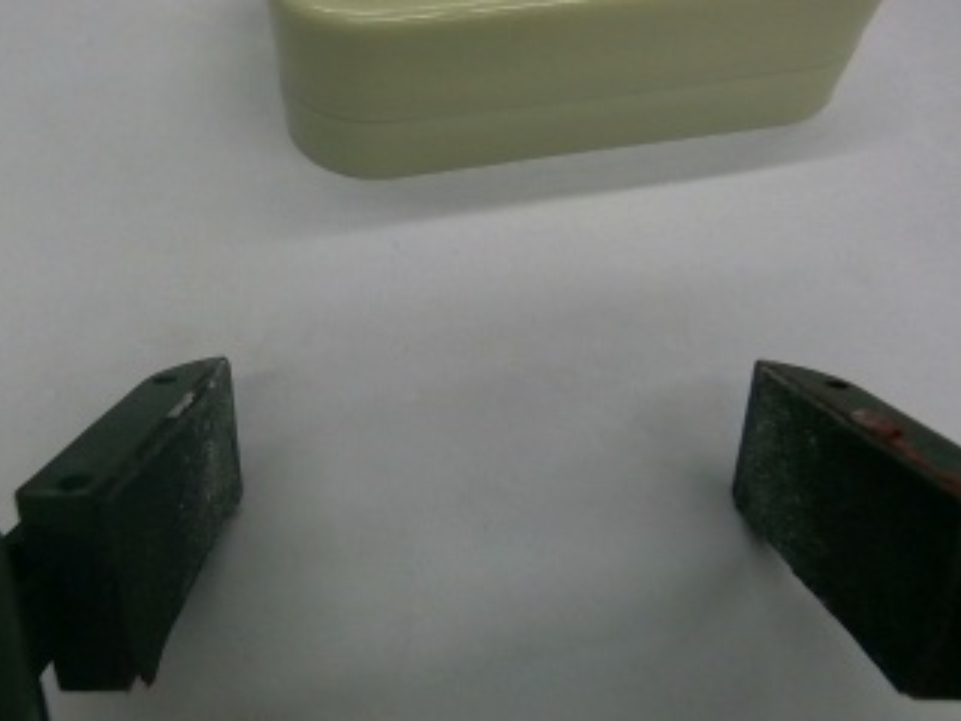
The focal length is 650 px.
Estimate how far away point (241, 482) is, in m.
0.103
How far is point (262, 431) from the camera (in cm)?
10.7
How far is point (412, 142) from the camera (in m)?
0.126
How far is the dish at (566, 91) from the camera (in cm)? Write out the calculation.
Actual size: about 11.3 cm
Edges: (280, 90), (830, 90)
Size in the image = 830 - 280 = 550 px
Depth = focal length * actual size / size in the image = 650 * 11.3 / 550 = 13.4 cm
